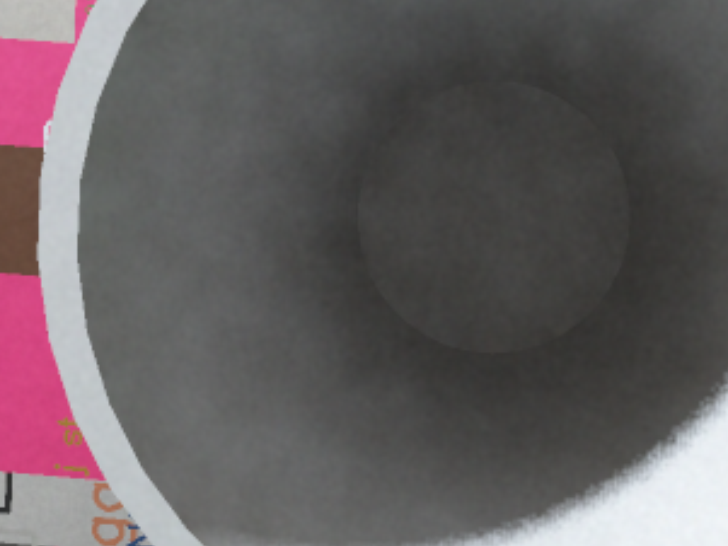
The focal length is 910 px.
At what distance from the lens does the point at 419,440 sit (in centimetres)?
11.0

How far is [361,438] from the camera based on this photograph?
10.3cm

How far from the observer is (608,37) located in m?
0.108

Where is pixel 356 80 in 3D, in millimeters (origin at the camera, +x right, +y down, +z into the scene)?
(-1, -24, 116)

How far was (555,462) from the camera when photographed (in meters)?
0.104

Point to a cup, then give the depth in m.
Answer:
[528,245], 0.145 m

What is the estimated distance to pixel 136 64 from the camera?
7.1 centimetres

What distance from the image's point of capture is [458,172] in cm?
14.6

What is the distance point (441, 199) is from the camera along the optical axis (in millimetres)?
146

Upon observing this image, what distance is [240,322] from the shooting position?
0.097m
